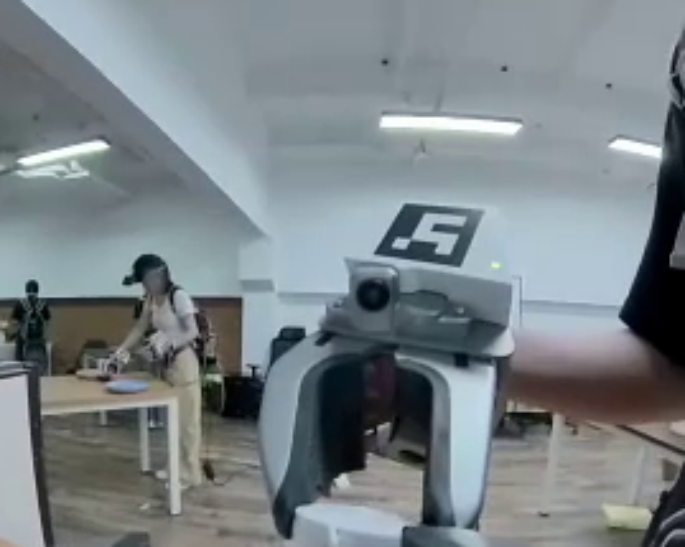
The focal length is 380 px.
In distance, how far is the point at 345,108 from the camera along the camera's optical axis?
3.927 m

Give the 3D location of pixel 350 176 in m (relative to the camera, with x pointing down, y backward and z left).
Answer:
(-1.153, -4.609, -0.101)

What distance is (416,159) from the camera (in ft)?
14.405

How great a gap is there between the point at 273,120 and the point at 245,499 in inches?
146.27

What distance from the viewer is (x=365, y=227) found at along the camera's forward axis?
455.1cm

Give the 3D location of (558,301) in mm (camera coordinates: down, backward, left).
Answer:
(261, -4368, -2575)

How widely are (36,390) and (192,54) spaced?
2.226m

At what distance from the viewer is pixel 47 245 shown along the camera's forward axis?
4.326m

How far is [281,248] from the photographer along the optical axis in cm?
452.3

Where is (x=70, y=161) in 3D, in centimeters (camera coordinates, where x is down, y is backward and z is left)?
(-132.1, -348.0, 283.2)

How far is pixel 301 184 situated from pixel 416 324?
14.968 ft

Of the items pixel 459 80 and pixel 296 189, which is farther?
pixel 296 189

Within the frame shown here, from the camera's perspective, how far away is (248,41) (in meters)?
3.060

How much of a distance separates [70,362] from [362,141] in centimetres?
465.8

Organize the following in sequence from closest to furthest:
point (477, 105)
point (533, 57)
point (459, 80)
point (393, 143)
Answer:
point (533, 57) → point (459, 80) → point (477, 105) → point (393, 143)

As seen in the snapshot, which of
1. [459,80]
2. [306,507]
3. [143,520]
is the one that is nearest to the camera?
[306,507]

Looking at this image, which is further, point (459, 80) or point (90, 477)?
point (459, 80)

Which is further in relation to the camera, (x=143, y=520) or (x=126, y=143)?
(x=126, y=143)

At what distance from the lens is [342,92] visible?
367.1cm

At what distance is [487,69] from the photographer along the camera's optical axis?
3427mm

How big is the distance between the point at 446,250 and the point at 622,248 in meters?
5.536

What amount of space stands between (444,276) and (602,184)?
5599 millimetres

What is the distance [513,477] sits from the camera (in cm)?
265.3
